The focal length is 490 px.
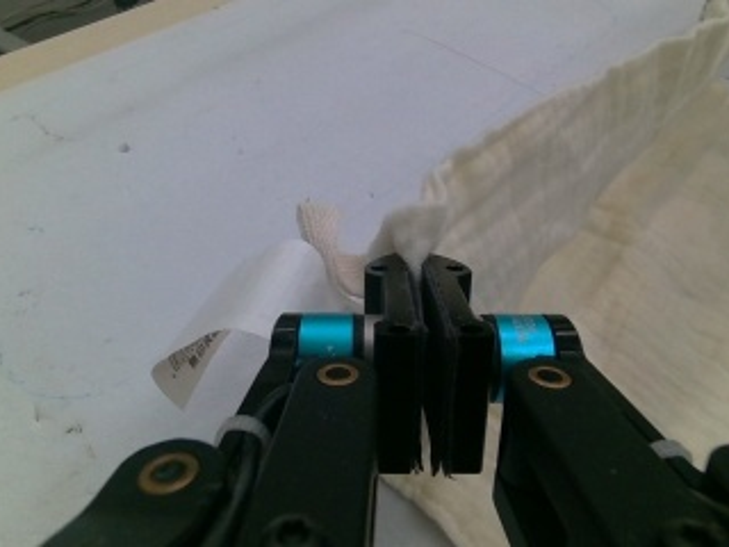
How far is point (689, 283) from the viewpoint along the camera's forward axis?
20.4 cm

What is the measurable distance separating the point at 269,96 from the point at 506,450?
9.85 inches

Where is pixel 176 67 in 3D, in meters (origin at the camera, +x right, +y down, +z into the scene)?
(-0.113, -0.124, 0.295)

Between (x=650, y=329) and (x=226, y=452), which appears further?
(x=650, y=329)

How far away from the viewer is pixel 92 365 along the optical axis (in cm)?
17.3

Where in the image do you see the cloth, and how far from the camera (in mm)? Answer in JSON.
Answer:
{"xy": [682, 260], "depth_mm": 212}

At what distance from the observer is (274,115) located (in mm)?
267

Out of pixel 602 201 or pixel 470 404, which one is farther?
pixel 602 201

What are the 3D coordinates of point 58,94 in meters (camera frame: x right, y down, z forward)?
(-0.173, -0.101, 0.275)

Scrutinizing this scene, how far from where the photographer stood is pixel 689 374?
0.177m

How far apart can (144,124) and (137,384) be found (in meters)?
0.153

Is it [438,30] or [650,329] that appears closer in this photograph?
[650,329]

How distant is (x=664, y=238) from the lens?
0.220m

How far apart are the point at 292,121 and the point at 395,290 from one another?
0.636 feet

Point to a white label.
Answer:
(235, 311)

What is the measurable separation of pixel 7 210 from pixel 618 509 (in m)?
0.257

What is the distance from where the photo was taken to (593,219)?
22.6 centimetres

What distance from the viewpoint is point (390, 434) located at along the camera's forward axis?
81mm

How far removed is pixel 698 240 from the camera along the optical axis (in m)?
0.220
